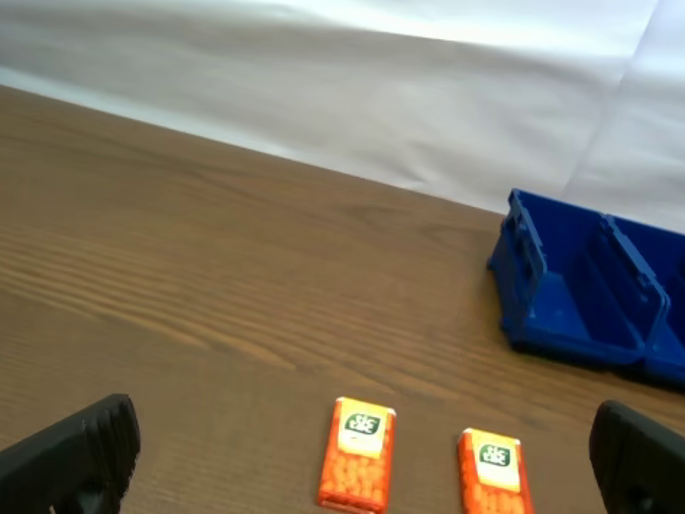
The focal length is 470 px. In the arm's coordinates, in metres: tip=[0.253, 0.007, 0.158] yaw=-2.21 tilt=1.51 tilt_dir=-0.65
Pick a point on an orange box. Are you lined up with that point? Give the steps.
Orange box: pixel (359, 448)
Spot straight below the gripper: below the picture
Gap right in the picture ~ 0.031 m
Gap up in the picture ~ 0.112 m
Picture right, in the arm's axes = (cos(yaw), sin(yaw)) = (cos(-2.21), sin(-2.21)) = (-0.597, -0.803)
Picture up, in the arm's axes = (-sin(yaw), cos(yaw)) = (0.803, -0.597)
Move = gap right * picture right + gap up * picture up = 0.031 * (-0.597, -0.803) + 0.112 * (0.803, -0.597) = (0.071, -0.092) m
New position = tip + move = (0.253, 0.007) + (0.071, -0.092) = (0.324, -0.085) m
Distance to move = sqrt(0.071**2 + (-0.092)**2) = 0.116 m
Lined up (within 0.02 m)? 0.116 >= 0.02, so no
